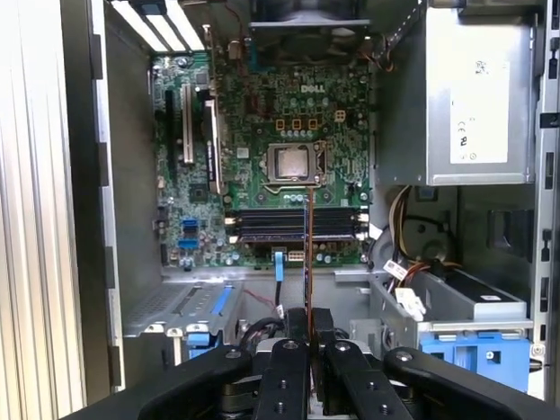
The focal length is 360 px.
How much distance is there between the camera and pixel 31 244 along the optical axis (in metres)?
0.430

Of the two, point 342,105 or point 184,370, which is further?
point 342,105

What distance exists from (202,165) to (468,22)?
0.932 ft

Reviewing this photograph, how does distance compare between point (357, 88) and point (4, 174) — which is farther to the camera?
point (4, 174)

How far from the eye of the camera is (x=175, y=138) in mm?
401

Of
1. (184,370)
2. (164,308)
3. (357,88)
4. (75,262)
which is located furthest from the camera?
(357,88)

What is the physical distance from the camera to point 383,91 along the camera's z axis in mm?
379

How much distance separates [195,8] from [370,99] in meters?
0.211

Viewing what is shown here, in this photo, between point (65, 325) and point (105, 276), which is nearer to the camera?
point (105, 276)

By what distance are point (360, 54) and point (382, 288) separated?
242 millimetres

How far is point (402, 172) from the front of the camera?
0.323 m

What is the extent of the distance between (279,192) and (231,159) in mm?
66

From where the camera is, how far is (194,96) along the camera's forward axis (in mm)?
398

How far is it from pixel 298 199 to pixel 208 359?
0.307 m

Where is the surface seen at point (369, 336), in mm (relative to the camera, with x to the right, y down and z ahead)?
(96, 135, 377)

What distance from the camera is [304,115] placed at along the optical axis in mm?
404

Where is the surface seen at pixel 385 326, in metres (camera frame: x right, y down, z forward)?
(0.107, 0.119, 0.359)

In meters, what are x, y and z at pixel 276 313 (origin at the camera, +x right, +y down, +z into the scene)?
(-0.004, 0.118, 0.405)

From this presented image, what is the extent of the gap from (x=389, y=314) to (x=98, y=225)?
0.267 m

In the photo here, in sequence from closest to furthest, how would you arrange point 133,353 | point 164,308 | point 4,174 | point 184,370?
point 184,370, point 133,353, point 164,308, point 4,174

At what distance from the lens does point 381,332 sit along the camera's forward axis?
374 millimetres

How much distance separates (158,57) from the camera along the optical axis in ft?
1.308

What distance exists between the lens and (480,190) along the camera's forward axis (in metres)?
0.362
